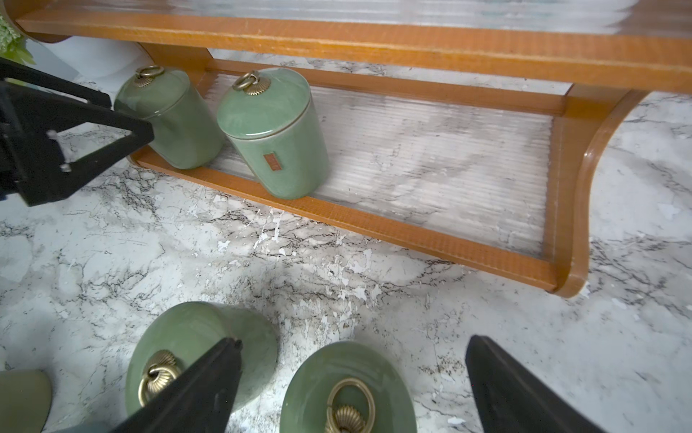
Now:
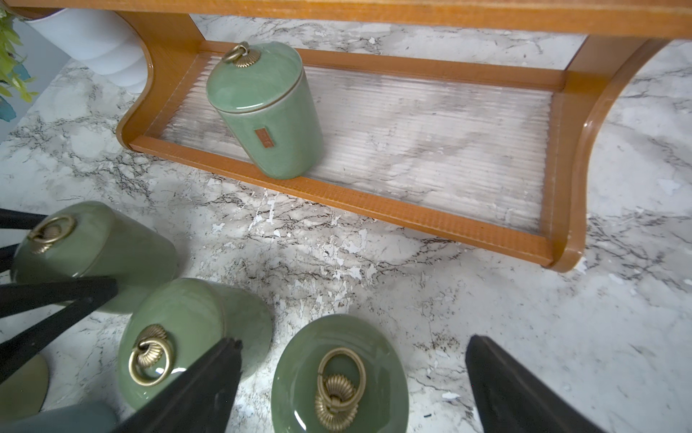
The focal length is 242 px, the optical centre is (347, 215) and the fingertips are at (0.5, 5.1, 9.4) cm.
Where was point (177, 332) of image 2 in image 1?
[185, 358]
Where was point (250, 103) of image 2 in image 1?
[259, 130]
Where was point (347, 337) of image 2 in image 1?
[354, 365]
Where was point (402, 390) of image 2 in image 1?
[410, 419]
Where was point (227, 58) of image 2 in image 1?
[238, 86]
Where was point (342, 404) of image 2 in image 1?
out of view
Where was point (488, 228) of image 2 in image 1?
[492, 252]
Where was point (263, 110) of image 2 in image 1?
[272, 136]
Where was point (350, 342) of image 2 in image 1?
[357, 370]
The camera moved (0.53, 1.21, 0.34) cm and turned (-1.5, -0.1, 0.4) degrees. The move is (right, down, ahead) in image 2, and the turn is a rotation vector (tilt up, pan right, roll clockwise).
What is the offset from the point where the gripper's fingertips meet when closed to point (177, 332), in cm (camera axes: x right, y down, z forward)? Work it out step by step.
In image 1: (185, 358)
Lens distortion: small, but non-square pixels can throw off triangulation
Depth by eye ≈ 14.5 cm
Right of the camera ≈ -10.2 cm
Down from the camera ≈ 6.6 cm
Offset = (right, down, depth) − fingertips = (-10.2, 6.6, 14.5) − (0.5, 5.1, 9.4) = (-10.7, 1.5, 5.1) cm
Between the fingers? no
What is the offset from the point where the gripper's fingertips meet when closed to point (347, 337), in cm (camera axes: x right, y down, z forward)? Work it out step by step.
In image 1: (354, 365)
Lens distortion: small, but non-square pixels can throw off triangulation
Depth by eye ≈ 13.6 cm
Right of the camera ≈ 0.0 cm
Down from the camera ≈ 6.4 cm
Offset = (right, down, depth) − fingertips = (0.0, 6.4, 13.6) − (0.5, 5.1, 9.4) = (-0.5, 1.3, 4.2) cm
Between the fingers? no
